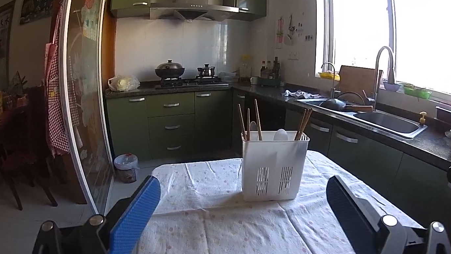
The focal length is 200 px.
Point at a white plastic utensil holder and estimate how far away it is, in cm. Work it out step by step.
Pixel: (274, 170)
Edges: (242, 166), (303, 166)
Apparent span = 303 - 242 = 61 px
Physical span: about 13.5 cm
Distance = focal length * physical span / apparent span = 200 * 13.5 / 61 = 44.3 cm
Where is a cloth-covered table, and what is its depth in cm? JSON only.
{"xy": [245, 252], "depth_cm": 30.4}
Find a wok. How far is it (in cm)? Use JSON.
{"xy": [170, 69], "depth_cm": 189.0}
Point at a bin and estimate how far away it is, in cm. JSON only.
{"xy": [125, 168], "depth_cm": 155.5}
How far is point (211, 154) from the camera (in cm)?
217.3
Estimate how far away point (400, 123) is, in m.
0.923
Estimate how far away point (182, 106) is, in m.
1.885
